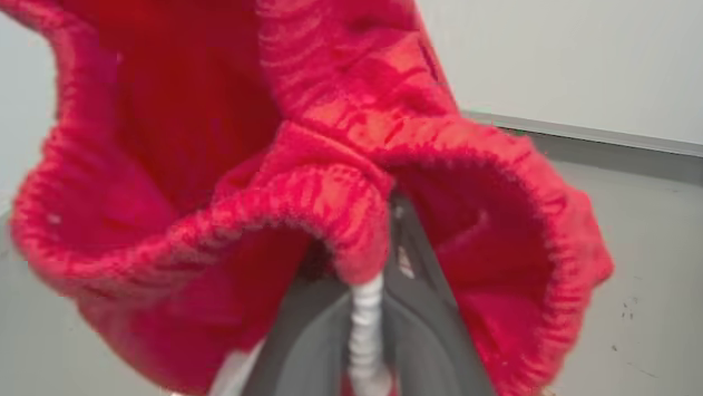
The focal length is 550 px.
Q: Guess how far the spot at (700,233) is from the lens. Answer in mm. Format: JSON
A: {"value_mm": 704}
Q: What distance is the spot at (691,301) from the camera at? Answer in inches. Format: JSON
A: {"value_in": 24.8}
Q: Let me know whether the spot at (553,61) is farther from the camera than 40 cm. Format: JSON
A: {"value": true}
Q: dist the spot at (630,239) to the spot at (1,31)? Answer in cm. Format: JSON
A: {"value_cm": 87.6}
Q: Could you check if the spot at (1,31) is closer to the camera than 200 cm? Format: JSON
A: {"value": true}
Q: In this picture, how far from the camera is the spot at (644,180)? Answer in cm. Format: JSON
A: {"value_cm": 79.1}
